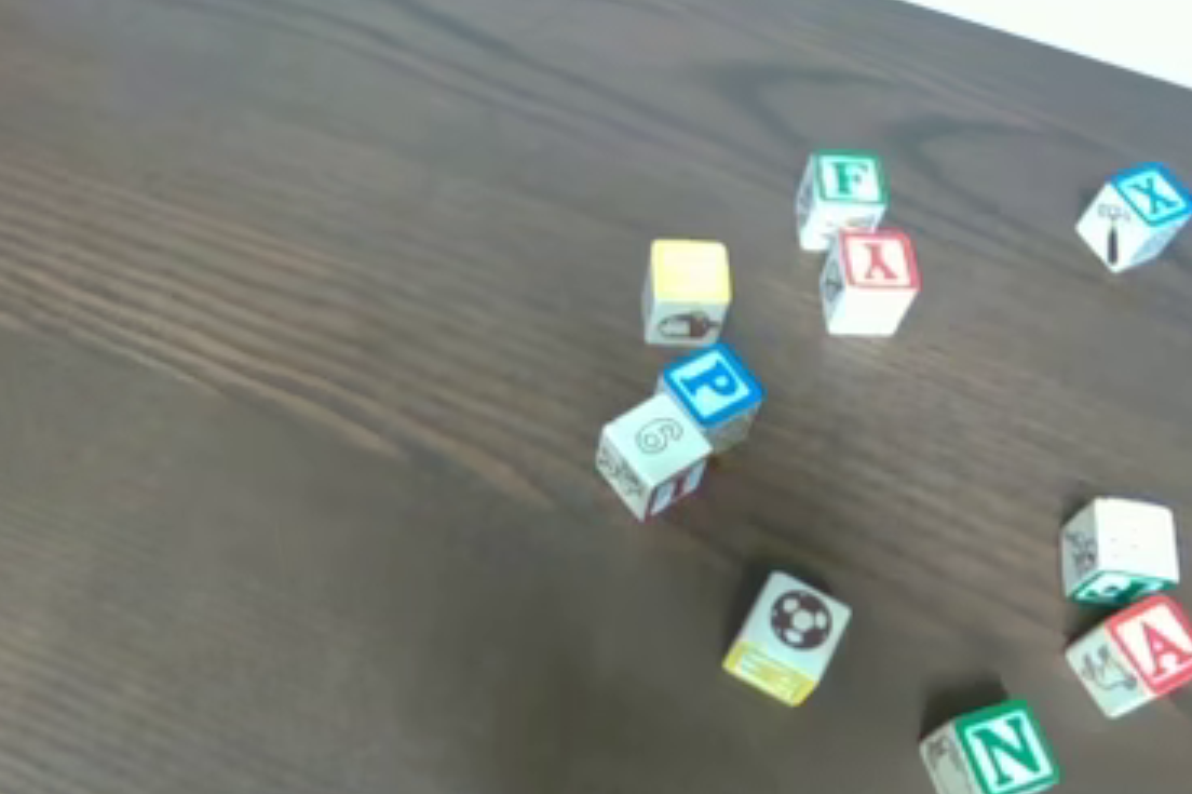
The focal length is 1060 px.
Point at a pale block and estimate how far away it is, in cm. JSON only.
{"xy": [655, 445], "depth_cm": 38.2}
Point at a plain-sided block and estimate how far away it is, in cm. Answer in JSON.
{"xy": [1115, 536], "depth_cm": 38.2}
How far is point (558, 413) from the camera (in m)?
0.419
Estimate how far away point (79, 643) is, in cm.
36.3
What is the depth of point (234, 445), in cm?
40.0
